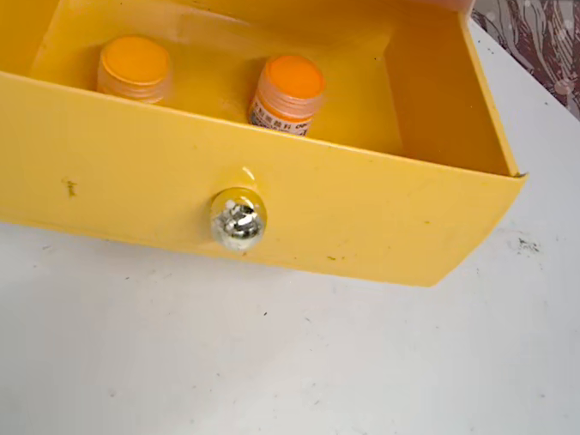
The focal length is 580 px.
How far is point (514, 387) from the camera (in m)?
0.38
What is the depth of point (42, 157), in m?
0.21
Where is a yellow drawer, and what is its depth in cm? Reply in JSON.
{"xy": [389, 192], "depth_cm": 23.2}
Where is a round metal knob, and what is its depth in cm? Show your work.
Pixel: (234, 210)
Opposite edges: (238, 188), (238, 251)
Size in pixels = 251 - 188 = 63 px
Actual size ~ 2.3 cm
Distance from the camera = focal length * actual size / size in pixels = 580 * 2.3 / 63 = 21.2 cm
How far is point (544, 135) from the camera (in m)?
0.56
